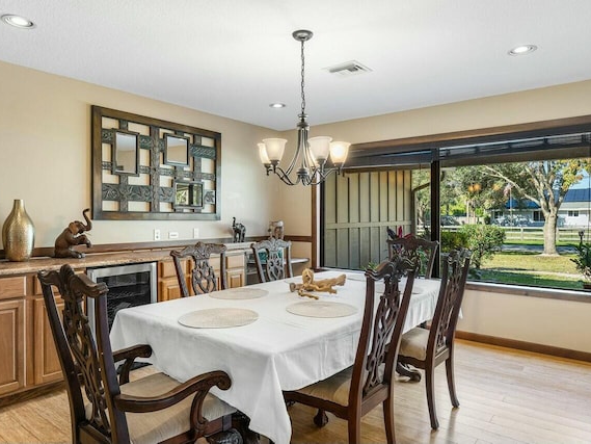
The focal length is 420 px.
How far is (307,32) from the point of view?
276cm

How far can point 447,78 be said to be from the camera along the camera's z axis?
3664 mm

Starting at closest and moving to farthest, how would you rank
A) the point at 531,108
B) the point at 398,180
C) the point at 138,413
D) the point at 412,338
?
the point at 138,413
the point at 412,338
the point at 531,108
the point at 398,180

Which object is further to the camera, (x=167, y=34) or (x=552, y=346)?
(x=552, y=346)

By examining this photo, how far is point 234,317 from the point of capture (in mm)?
2097

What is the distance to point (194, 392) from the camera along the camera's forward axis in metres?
1.68

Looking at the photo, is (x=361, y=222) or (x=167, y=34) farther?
(x=361, y=222)

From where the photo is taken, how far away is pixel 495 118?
4204 mm

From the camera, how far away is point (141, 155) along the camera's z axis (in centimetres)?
415

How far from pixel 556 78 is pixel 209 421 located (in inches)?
151

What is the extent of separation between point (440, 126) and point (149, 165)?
304 centimetres

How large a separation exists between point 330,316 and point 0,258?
8.66ft

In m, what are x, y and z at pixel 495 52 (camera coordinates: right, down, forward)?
(1.45, -1.22, 3.10)

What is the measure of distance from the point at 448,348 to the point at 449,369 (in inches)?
5.6

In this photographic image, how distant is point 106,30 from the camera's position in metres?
2.69

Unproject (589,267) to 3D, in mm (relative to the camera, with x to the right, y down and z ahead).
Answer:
(2673, 416, 3931)

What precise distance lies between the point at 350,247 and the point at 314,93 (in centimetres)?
220

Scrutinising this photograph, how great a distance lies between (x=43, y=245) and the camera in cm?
343

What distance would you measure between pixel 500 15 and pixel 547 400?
2.54m

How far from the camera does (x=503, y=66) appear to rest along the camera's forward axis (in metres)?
3.38

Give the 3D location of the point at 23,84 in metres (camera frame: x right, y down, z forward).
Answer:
(-2.16, -1.09, 3.32)

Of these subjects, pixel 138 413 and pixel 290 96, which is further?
pixel 290 96

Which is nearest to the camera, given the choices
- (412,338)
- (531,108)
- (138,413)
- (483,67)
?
(138,413)
